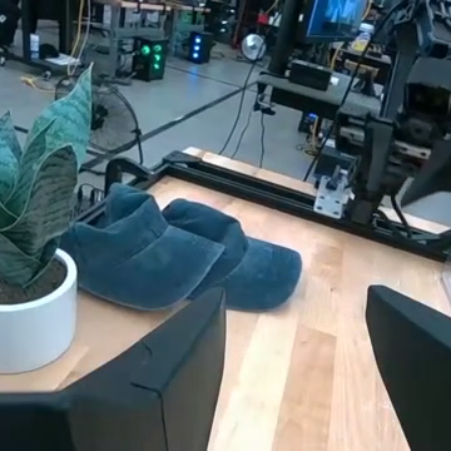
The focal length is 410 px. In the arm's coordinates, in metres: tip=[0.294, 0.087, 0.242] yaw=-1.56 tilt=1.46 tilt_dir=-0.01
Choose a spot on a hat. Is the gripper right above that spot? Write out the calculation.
Hat: at (143, 261)
Where the gripper would land: below the picture
Offset right in the picture: about -0.095 m
Offset up in the picture: about 0.295 m
Picture right, in the arm's axes = (cos(yaw), sin(yaw)) = (cos(-1.56), sin(-1.56)) = (0.011, -1.000)
Picture up, in the arm's axes = (-sin(yaw), cos(yaw)) = (1.000, 0.011)
Move = offset right * picture right + offset up * picture up = -0.095 * (0.011, -1.000) + 0.295 * (1.000, 0.011) = (0.294, 0.098) m
Goal = tip + move = (0.294, 0.087) + (0.294, 0.098) = (0.588, 0.185) m
Length of the move = sqrt(0.294^2 + 0.098^2) = 0.310 m
Lined up (within 0.02 m)? 0.310 >= 0.02, so no
